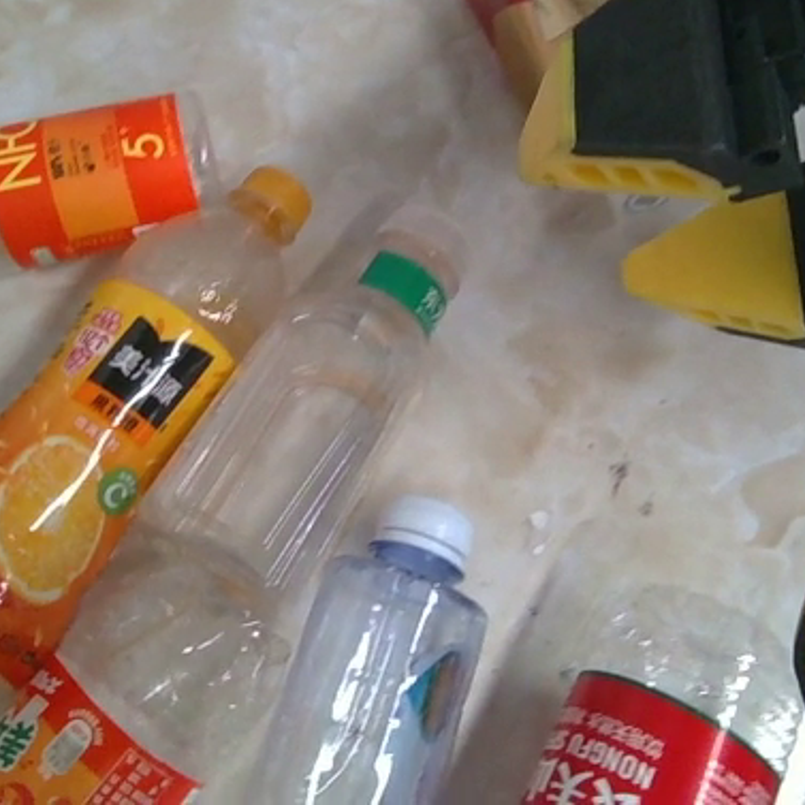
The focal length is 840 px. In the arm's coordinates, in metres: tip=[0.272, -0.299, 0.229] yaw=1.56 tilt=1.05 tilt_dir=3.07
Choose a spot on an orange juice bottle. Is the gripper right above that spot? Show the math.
Orange juice bottle: at (71, 445)
Where the gripper would land: (316, 757)
Gap right in the image ≈ -0.081 m
Gap up in the image ≈ 0.083 m
Image right, in the arm's axes = (cos(yaw), sin(yaw)) = (cos(1.56), sin(1.56)) = (0.011, 1.000)
Image up, in the arm's axes = (-sin(yaw), cos(yaw)) = (-1.000, 0.011)
Move = gap right · image right + gap up · image up = -0.081 · (0.011, 1.000) + 0.083 · (-1.000, 0.011) = (-0.084, -0.080) m
New position = tip + move = (0.272, -0.299) + (-0.084, -0.080) = (0.188, -0.379) m
Length of the move = √((-0.084)² + (-0.080)²) = 0.116 m
Lined up (within 0.02 m)? 0.116 ≥ 0.02, so no
